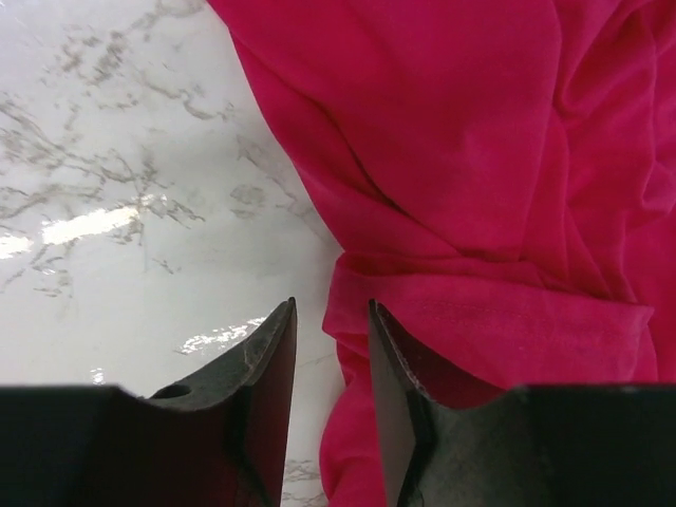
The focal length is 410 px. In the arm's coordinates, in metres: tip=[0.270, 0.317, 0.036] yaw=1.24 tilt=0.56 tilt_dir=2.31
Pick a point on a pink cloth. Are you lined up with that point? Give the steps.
Pink cloth: pixel (480, 147)
Where the gripper would land: (314, 284)
Offset right in the image ≈ 0.048 m
Offset up in the image ≈ 0.057 m
Image right, in the arm's axes = (cos(yaw), sin(yaw)) = (cos(1.24), sin(1.24)) = (0.325, 0.946)
Image up, in the arm's axes = (-sin(yaw), cos(yaw)) = (-0.946, 0.325)
Move = offset right · image right + offset up · image up = 0.048 · (0.325, 0.946) + 0.057 · (-0.946, 0.325) = (-0.038, 0.064) m
Goal = tip + move = (0.270, 0.317) + (-0.038, 0.064) = (0.232, 0.381) m
Distance to move = √((-0.038)² + 0.064²) = 0.074 m
Lined up (within 0.02 m)? 0.074 ≥ 0.02, so no
